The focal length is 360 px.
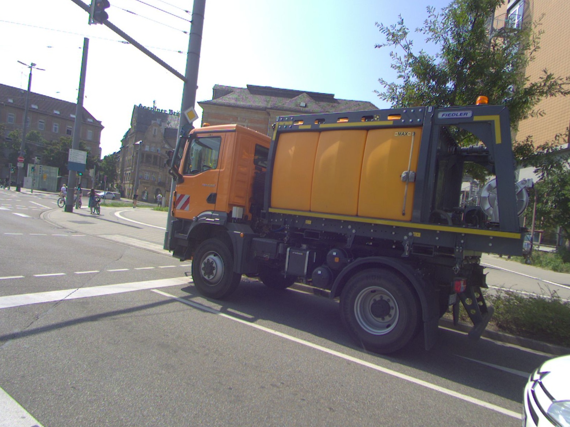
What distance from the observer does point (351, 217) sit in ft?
16.0

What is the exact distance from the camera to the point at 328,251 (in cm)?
543

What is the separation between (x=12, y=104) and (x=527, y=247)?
9464 cm

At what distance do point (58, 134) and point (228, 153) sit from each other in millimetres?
90337

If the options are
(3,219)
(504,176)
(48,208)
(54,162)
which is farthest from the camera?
(54,162)

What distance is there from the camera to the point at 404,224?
14.7ft

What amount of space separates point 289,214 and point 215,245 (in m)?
1.64

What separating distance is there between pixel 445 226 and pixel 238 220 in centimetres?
335

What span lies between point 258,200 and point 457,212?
348cm

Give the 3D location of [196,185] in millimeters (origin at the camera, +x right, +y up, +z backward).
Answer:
(-1636, 501, -6743)

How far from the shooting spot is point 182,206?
690 cm

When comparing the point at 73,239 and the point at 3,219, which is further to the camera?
the point at 3,219

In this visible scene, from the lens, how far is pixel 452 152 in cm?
589

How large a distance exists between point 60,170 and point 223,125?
81.5 m

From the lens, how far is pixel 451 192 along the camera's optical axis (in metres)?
6.24

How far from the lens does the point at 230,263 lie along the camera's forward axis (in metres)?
6.18

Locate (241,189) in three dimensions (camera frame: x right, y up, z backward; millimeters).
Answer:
(-787, 406, -6504)

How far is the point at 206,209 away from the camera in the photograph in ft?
21.4

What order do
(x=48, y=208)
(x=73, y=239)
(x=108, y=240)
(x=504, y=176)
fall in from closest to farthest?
(x=504, y=176)
(x=73, y=239)
(x=108, y=240)
(x=48, y=208)

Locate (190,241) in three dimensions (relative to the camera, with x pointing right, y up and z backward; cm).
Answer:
(-181, -52, -692)

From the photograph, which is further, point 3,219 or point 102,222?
point 102,222

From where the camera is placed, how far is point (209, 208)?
648 cm

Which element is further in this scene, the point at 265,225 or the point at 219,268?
the point at 265,225
